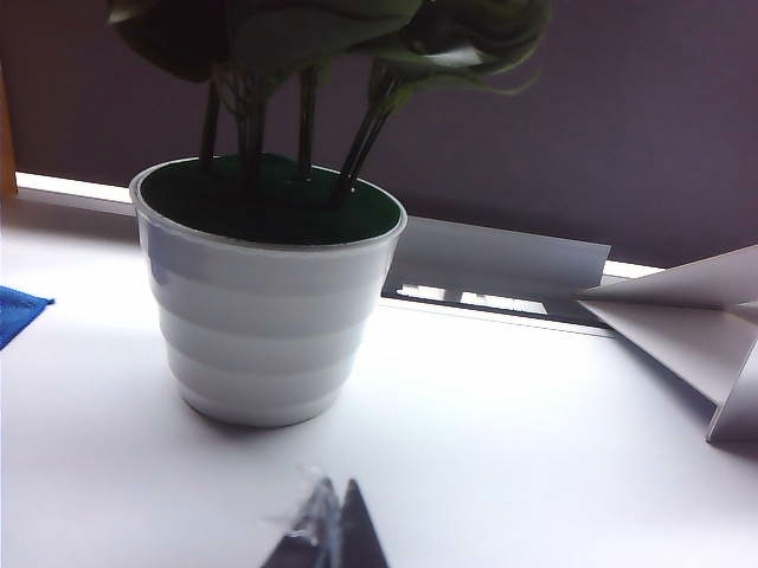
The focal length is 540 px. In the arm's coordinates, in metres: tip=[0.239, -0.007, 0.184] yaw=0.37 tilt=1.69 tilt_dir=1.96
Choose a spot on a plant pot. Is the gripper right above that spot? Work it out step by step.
Plant pot: at (267, 314)
Going straight down, the gripper lands: below the picture
Offset right in the picture: about -0.051 m
Offset up in the picture: about 0.185 m
Picture right, in the arm's axes = (cos(yaw), sin(yaw)) = (cos(0.37), sin(0.37)) = (0.932, 0.362)
Picture up, in the arm's axes = (-sin(yaw), cos(yaw)) = (-0.362, 0.932)
Move = offset right * picture right + offset up * picture up = -0.051 * (0.932, 0.362) + 0.185 * (-0.362, 0.932) = (-0.115, 0.154) m
Target = tip + move = (0.239, -0.007) + (-0.115, 0.154) = (0.124, 0.147) m
Distance to move = sqrt((-0.115)^2 + 0.154^2) = 0.192 m
Lined up (within 0.02 m)? 0.192 >= 0.02, so no
